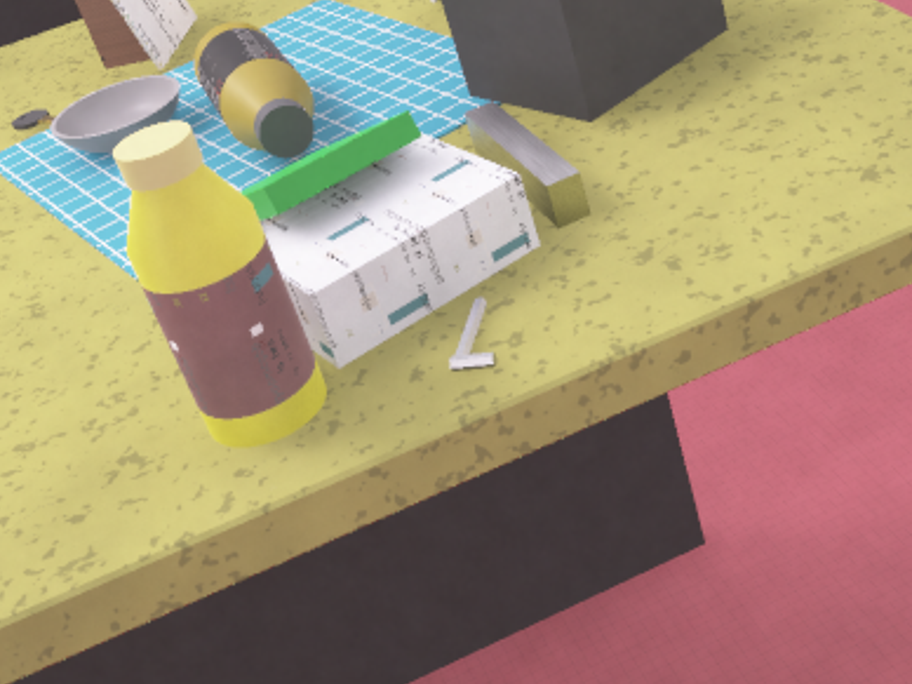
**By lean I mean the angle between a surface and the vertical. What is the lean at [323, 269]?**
90°

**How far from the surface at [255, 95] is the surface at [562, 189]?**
217 mm

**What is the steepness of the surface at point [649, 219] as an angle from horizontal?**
0°

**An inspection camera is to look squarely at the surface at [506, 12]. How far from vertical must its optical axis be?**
90°

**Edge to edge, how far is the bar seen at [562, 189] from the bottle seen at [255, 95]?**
88 mm

